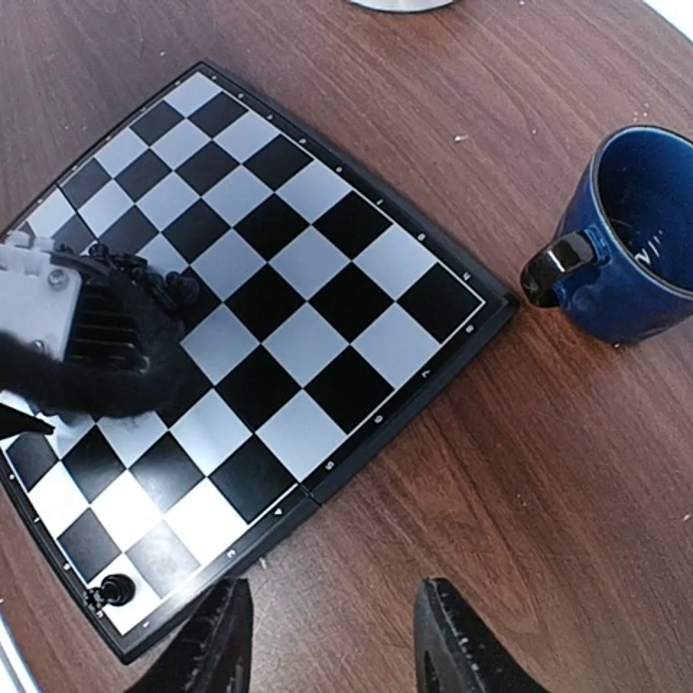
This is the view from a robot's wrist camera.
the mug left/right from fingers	right: 7 inches
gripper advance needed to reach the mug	7 inches
